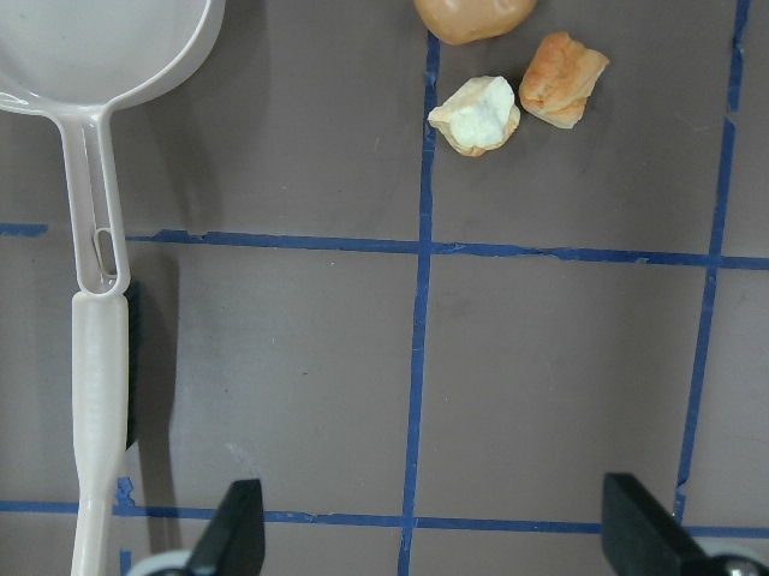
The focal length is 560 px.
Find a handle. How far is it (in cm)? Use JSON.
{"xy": [100, 318], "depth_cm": 40.4}
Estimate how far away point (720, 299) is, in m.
0.458
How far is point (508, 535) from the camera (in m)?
0.489
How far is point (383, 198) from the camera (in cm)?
44.3
